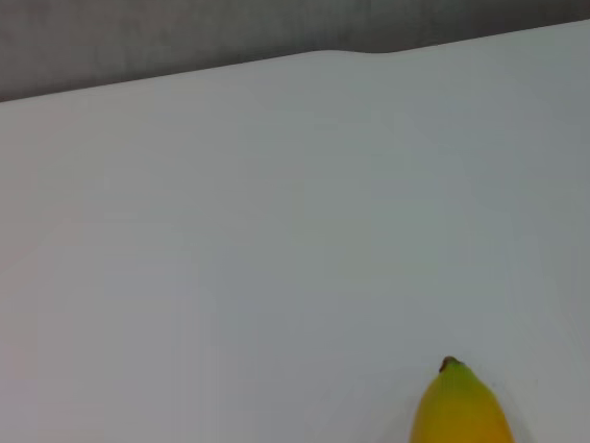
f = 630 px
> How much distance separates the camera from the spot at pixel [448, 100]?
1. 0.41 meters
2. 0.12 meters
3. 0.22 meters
1
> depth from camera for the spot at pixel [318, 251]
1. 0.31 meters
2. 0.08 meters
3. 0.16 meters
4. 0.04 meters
1
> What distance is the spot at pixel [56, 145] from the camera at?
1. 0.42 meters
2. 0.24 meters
1
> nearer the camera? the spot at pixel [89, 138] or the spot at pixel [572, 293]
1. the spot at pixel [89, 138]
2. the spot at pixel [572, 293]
2
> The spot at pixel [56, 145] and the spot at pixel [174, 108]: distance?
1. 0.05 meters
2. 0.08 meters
2
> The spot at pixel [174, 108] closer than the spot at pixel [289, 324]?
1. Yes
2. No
2
